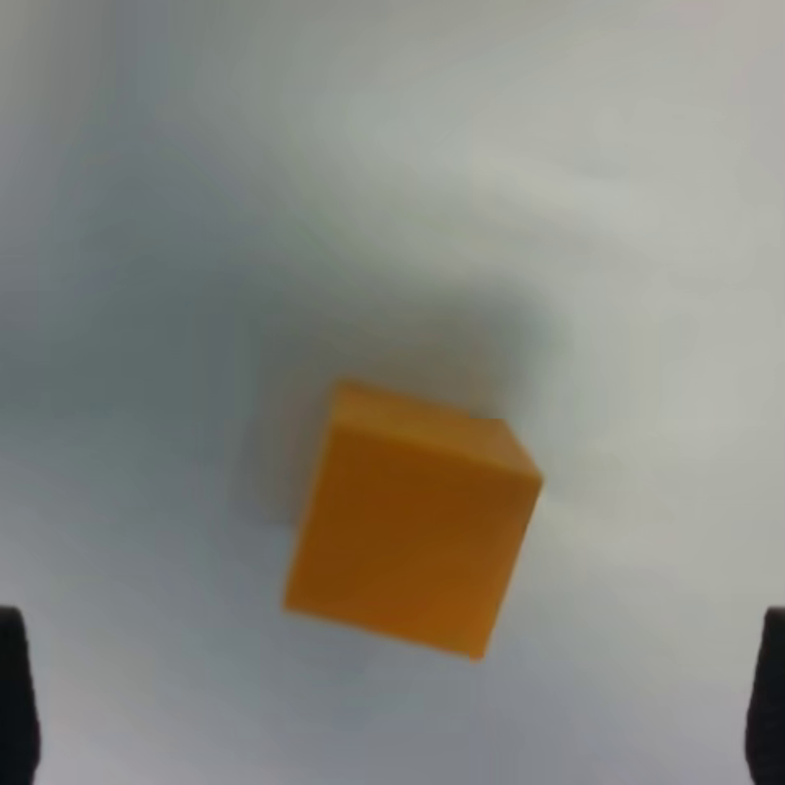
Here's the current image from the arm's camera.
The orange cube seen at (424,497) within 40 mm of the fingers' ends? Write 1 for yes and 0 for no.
0
